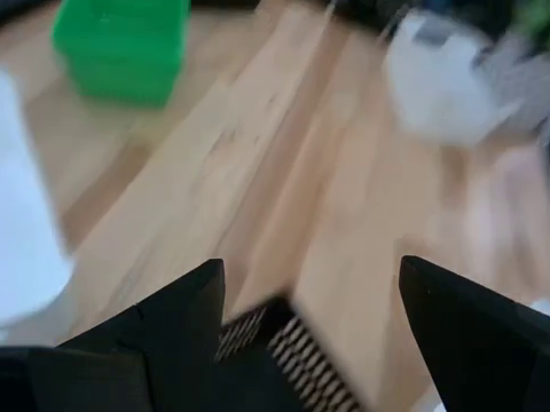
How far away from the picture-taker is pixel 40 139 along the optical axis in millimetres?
341

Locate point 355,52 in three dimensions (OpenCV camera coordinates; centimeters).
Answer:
(13.5, -25.7, 62.0)

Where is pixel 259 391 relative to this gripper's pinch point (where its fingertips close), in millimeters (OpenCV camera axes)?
(-22, 115, 157)

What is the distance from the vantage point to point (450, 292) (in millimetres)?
79

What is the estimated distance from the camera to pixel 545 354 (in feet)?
0.177

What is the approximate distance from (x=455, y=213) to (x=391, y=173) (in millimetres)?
91

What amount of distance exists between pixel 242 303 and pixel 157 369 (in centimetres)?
24.5

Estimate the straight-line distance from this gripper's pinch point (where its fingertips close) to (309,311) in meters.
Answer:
0.218

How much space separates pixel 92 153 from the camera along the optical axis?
34.7cm

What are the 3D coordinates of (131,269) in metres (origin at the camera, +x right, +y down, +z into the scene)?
(-0.114, 0.050, 0.293)

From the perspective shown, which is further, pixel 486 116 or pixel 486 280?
pixel 486 116

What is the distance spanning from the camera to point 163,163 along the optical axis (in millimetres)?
365

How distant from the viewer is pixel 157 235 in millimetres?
317

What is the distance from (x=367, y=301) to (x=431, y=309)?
0.265 meters

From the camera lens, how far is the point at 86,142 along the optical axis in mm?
353

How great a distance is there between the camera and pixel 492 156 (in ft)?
1.818

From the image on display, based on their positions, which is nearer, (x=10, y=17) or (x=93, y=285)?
(x=93, y=285)

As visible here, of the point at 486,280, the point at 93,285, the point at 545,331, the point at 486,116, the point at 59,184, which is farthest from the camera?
the point at 486,116

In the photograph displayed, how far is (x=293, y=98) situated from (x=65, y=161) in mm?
283

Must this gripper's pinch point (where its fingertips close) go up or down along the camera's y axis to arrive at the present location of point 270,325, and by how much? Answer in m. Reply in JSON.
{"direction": "down", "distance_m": 0.074}

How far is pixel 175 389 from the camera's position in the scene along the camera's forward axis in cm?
7.1

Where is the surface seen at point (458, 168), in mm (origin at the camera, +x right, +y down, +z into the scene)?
(253, -51, 508)

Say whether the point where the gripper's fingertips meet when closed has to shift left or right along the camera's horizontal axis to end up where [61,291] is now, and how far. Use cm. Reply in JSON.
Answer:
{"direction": "left", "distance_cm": 12.9}

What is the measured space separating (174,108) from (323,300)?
0.263 metres

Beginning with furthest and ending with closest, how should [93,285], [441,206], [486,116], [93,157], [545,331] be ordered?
[486,116]
[441,206]
[93,157]
[93,285]
[545,331]

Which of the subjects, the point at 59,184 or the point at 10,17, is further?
the point at 10,17

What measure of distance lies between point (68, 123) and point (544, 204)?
0.610 m
